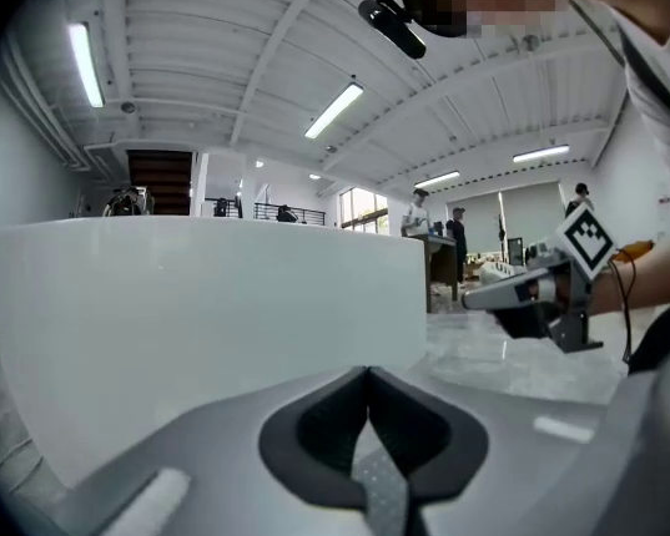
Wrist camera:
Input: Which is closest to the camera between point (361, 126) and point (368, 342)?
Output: point (368, 342)
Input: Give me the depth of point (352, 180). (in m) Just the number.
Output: 4.17
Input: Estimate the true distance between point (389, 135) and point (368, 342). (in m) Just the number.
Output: 3.52
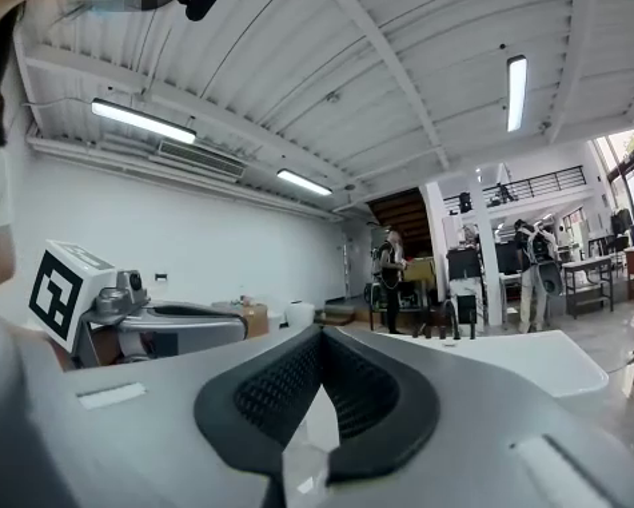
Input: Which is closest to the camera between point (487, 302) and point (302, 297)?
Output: point (487, 302)
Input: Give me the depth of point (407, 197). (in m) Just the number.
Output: 3.87
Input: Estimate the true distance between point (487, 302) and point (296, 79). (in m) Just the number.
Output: 3.82
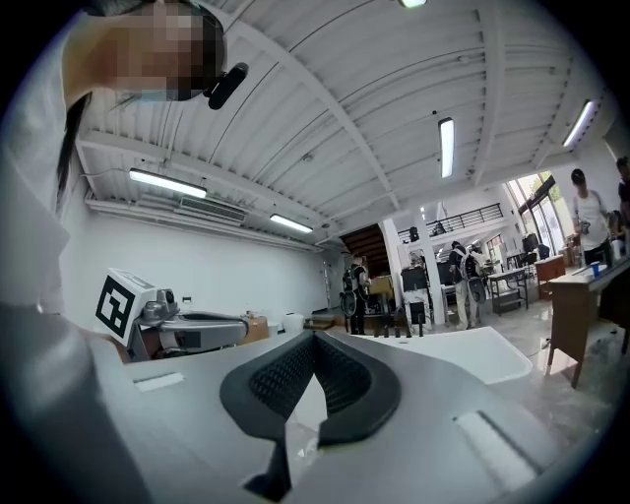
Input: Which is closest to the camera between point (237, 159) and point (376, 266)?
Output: point (237, 159)
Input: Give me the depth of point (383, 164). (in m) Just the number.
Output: 2.02
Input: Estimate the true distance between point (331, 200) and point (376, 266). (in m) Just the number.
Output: 2.73
